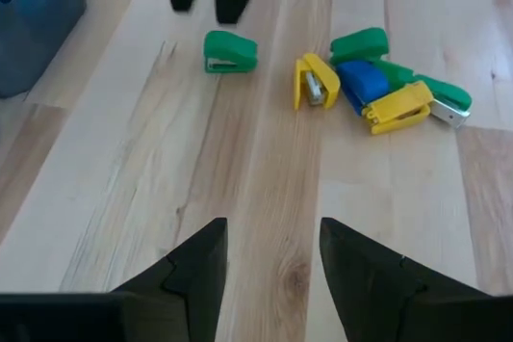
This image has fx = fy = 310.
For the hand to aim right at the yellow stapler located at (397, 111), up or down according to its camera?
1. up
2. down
1
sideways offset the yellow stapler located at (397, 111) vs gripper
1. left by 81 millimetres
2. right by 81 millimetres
2
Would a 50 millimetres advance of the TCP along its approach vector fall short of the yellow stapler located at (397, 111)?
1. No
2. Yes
2
